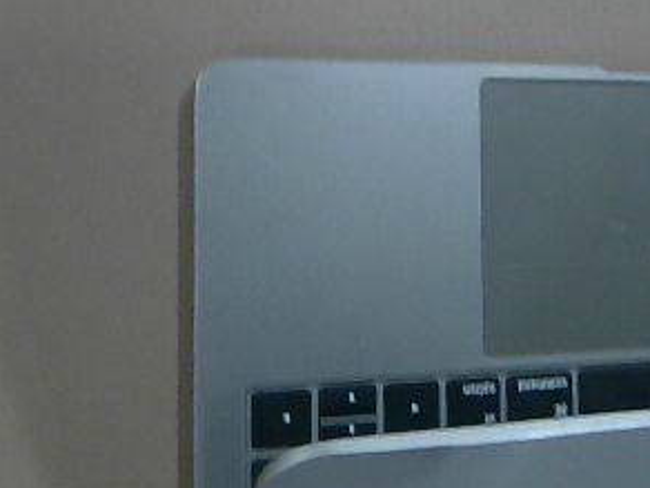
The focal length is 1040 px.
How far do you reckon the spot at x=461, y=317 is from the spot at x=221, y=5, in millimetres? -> 117
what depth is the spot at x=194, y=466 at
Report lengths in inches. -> 11.9
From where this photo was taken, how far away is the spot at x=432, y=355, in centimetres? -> 31.2
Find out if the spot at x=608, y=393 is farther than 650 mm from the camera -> No.
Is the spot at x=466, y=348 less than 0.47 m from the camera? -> Yes.
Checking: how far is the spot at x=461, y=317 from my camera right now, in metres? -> 0.313
